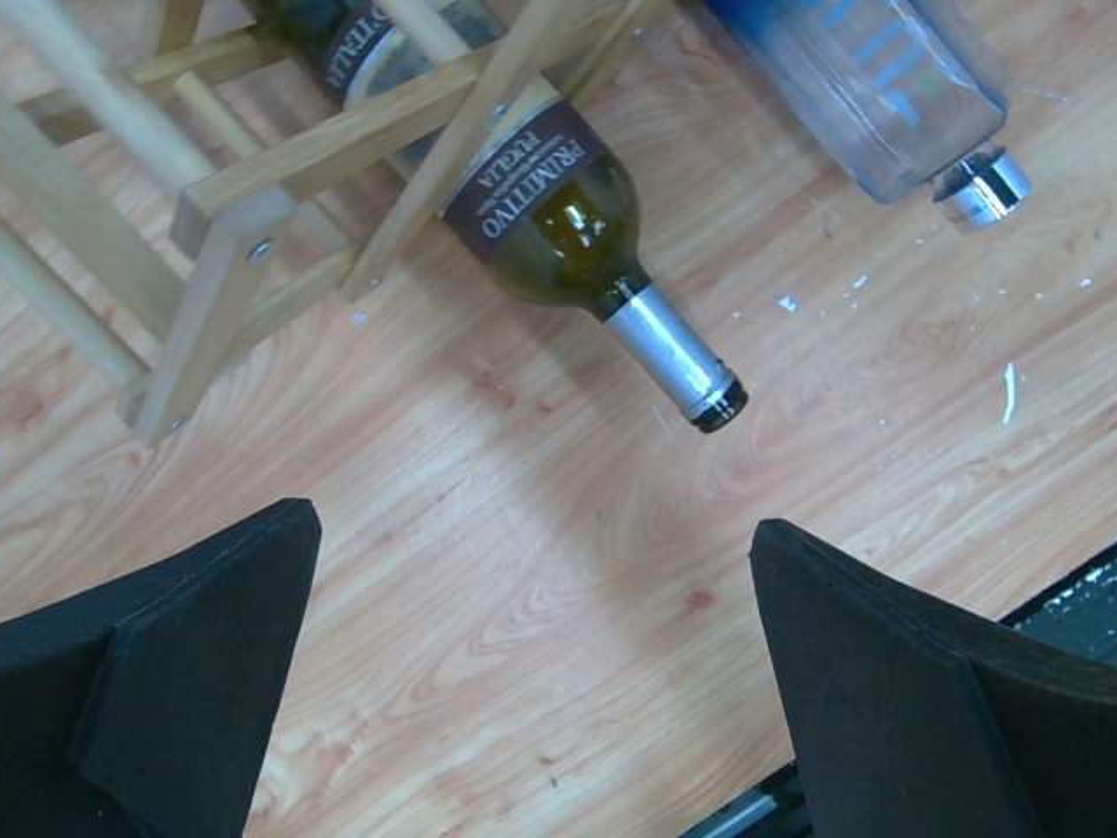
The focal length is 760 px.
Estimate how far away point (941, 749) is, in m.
0.078
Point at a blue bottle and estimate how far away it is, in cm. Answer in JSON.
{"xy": [884, 70], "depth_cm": 30.8}
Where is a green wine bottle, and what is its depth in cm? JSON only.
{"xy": [540, 210], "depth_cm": 29.1}
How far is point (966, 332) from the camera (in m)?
0.414
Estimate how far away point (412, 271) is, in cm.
40.4
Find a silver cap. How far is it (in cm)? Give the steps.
Location: (981, 187)
Edge pixels: (960, 161), (1002, 217)
Span in pixels = sqrt((1002 - 960)^2 + (217 - 161)^2) = 70 px
Actual span: about 3.1 cm
Depth = focal length * actual span / span in pixels = 760 * 3.1 / 70 = 33.7 cm
